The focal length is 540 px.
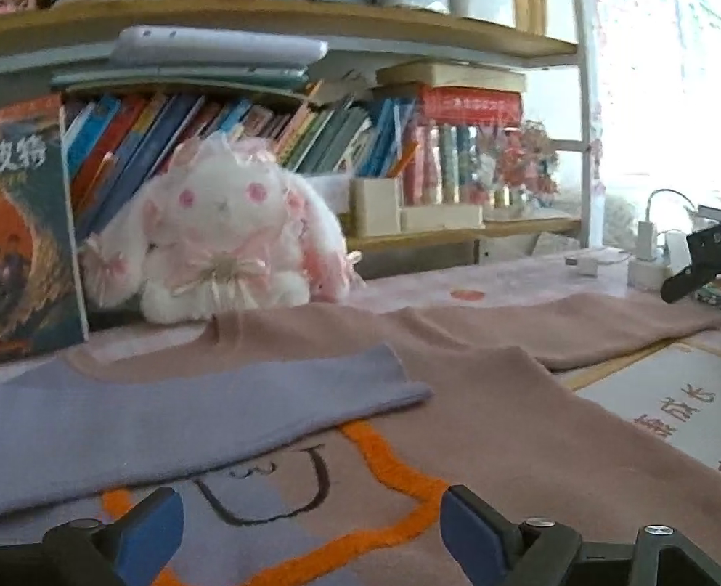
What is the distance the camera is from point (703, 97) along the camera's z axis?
5.011ft

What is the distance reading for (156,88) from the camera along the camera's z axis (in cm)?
54.9

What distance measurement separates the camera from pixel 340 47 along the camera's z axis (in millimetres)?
708

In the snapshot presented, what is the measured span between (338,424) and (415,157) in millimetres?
521

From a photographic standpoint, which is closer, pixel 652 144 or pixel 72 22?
pixel 72 22

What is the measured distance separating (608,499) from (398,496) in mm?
97

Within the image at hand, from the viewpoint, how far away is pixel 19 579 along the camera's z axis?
7.0 centimetres

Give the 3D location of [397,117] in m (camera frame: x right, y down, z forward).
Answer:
(0.054, -0.245, 0.729)

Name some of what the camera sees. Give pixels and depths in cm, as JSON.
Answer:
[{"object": "sweater", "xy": [515, 438], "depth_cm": 27.3}, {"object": "pink sleeve", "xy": [566, 330], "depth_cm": 45.7}, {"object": "bookshelf", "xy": [239, 39], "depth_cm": 49.4}, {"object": "white plush rabbit", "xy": [225, 242], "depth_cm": 48.1}]

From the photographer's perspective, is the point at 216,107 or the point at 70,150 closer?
the point at 70,150

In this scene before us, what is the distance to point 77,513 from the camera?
0.205m

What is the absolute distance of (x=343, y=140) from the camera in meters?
0.695

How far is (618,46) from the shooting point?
1.255 m

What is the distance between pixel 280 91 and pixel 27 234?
315 millimetres

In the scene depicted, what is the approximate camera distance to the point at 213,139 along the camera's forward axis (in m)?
0.475

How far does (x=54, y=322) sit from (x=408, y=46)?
60.8 cm

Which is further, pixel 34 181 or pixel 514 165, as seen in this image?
pixel 514 165

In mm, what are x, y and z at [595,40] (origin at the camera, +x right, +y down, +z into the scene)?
(387, -421, 760)
